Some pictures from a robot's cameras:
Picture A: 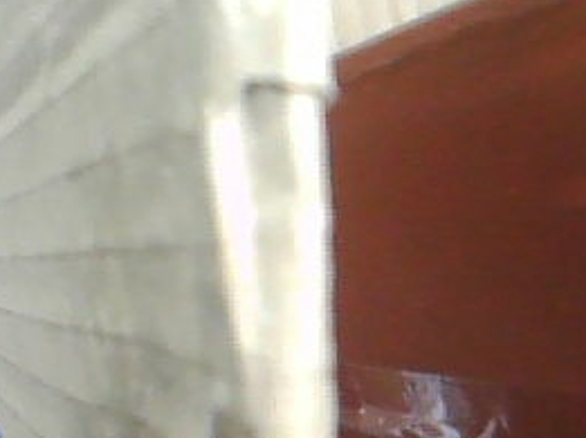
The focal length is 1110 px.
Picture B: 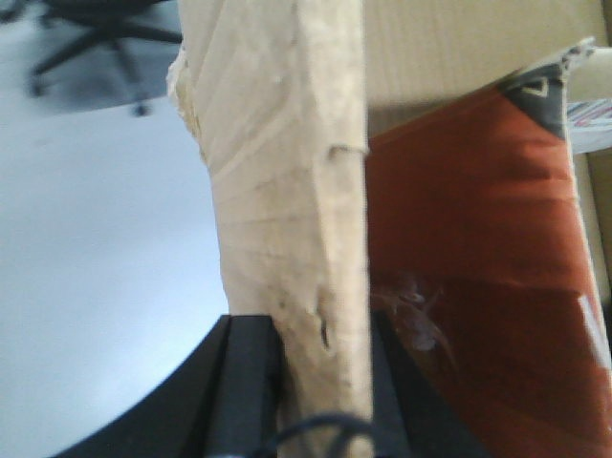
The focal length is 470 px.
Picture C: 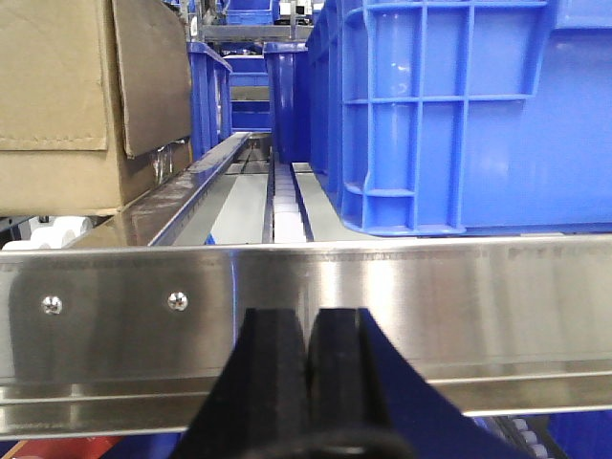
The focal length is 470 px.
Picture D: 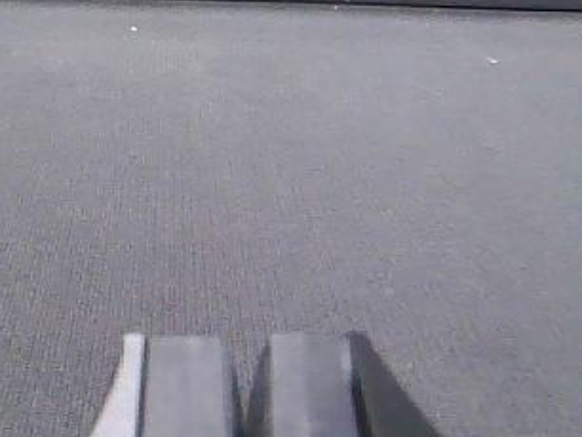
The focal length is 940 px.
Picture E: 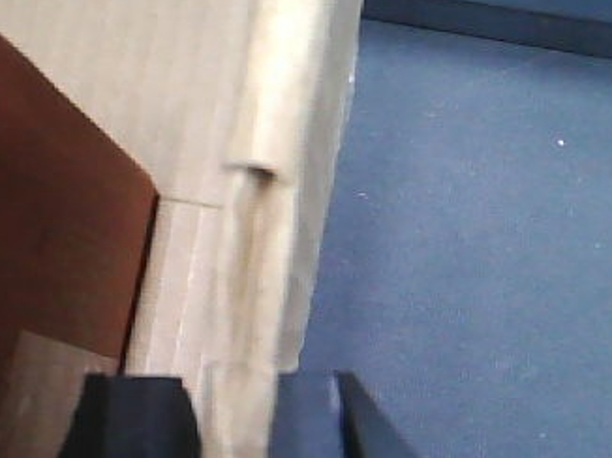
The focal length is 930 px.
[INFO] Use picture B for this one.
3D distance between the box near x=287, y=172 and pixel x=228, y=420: 1.9 inches
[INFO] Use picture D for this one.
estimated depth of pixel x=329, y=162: 22.5 inches
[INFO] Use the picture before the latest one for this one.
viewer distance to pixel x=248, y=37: 31.5 inches
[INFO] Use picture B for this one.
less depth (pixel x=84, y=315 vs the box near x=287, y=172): the box near x=287, y=172
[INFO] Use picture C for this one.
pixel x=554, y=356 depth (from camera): 9.4 inches
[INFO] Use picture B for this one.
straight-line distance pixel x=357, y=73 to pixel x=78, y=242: 44.4 inches
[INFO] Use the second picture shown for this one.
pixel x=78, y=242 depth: 42.7 inches
